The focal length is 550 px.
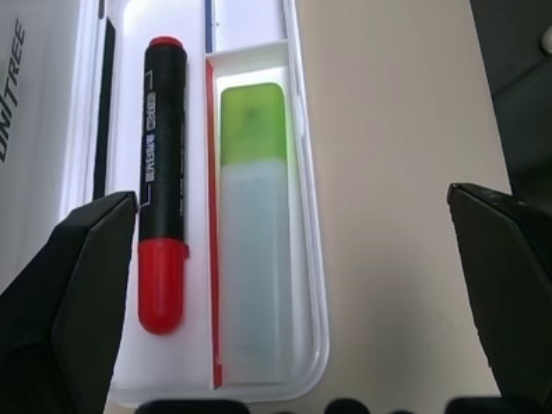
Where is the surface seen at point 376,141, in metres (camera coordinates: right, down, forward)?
(0.040, -0.027, 0.224)

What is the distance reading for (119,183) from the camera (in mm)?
226

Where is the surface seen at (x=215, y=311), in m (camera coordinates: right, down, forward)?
(-0.022, 0.038, 0.202)

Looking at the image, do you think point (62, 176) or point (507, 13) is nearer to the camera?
point (62, 176)

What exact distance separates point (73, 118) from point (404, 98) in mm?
136

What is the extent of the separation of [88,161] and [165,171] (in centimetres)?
3.3

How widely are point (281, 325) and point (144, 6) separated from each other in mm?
167

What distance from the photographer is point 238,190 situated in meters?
0.216

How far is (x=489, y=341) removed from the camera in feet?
0.349

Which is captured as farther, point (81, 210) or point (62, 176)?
point (62, 176)

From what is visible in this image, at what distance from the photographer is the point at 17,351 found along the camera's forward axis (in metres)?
0.075

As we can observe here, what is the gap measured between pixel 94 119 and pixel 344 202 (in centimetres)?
11.0

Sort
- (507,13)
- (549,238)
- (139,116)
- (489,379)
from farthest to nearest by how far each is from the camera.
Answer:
(507,13), (139,116), (489,379), (549,238)

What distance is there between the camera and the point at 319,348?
19.5 cm

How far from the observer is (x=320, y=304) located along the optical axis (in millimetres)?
201

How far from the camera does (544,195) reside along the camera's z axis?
445mm

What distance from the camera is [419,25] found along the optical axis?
242 mm

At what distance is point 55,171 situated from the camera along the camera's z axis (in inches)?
7.87

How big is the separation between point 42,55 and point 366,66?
0.432 ft

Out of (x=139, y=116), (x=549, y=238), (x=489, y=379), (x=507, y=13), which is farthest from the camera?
(x=507, y=13)

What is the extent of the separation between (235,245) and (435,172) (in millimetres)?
82

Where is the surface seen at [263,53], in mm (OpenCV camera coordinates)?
(-6, -68, 240)

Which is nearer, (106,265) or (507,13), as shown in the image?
(106,265)
